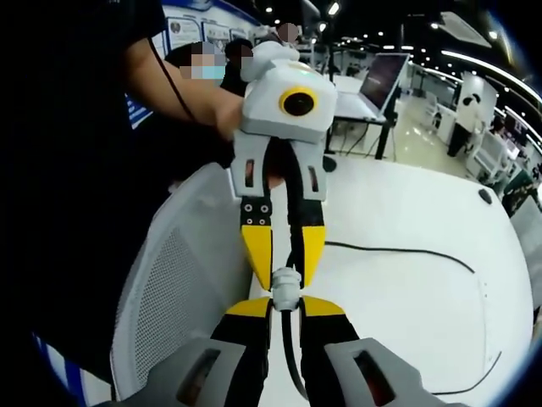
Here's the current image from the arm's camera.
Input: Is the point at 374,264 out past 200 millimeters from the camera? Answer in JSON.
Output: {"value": true}
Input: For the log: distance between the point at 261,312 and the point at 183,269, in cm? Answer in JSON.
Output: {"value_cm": 21.1}
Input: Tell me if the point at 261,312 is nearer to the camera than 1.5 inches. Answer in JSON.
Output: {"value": false}
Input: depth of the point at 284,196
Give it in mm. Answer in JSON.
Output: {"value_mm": 436}
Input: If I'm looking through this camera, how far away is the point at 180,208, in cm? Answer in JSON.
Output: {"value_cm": 24.3}
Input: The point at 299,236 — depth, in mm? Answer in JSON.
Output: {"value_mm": 133}
